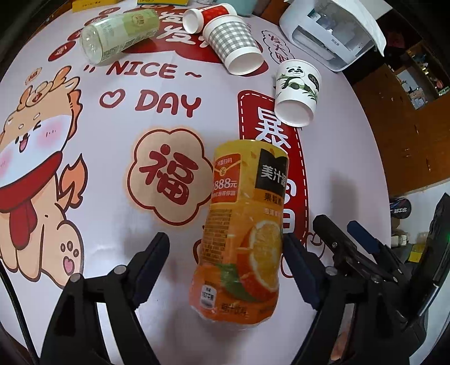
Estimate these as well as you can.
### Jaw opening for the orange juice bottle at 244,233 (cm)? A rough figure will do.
roughly 5 centimeters

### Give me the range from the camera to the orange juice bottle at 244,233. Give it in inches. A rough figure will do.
roughly 4 inches

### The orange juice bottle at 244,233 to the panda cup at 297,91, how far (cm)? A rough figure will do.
roughly 18 centimeters

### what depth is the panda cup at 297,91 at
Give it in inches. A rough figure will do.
roughly 7 inches

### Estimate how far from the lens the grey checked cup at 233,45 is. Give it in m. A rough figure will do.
roughly 0.16 meters

